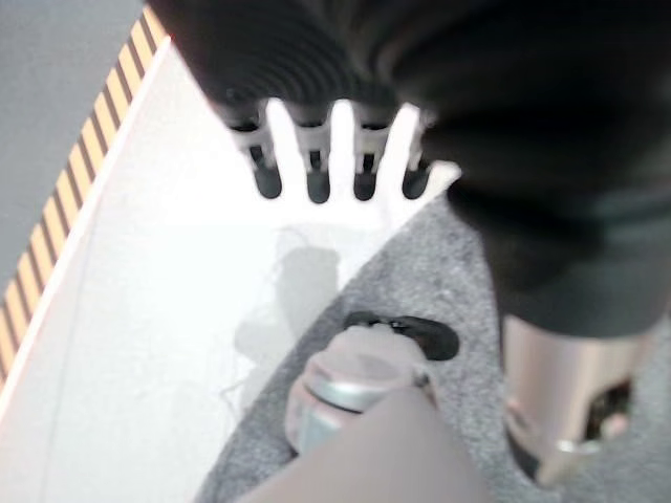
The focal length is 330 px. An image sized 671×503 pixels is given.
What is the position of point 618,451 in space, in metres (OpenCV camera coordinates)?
(0.468, 0.306, 0.555)

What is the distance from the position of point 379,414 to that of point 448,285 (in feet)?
1.491

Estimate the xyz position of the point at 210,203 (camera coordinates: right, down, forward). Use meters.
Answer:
(-0.270, -0.137, 0.669)

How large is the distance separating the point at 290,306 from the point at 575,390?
0.582 meters

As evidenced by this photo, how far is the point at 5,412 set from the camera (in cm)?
64.2

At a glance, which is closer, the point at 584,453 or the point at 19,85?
the point at 584,453

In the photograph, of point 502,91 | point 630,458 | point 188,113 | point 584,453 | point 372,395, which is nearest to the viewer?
point 502,91

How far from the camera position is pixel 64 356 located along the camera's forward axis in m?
0.647

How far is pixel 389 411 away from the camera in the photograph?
0.642 feet

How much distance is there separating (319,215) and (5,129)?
74.8 cm

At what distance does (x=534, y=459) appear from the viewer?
0.266ft

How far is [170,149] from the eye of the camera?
2.287ft

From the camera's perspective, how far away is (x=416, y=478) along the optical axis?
5.45 inches

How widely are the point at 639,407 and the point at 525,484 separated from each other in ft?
0.780

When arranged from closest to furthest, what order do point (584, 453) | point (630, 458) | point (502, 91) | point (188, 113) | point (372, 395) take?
point (502, 91) → point (584, 453) → point (372, 395) → point (630, 458) → point (188, 113)

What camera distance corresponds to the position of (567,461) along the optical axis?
73 mm

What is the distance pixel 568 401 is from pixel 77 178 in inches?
35.97

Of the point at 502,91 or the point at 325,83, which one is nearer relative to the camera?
the point at 502,91

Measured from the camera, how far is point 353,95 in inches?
3.03

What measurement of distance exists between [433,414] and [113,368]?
657 millimetres

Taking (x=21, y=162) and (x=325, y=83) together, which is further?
(x=21, y=162)

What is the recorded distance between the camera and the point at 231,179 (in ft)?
2.207

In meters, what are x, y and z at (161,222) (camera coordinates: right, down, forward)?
(-0.369, -0.099, 0.672)
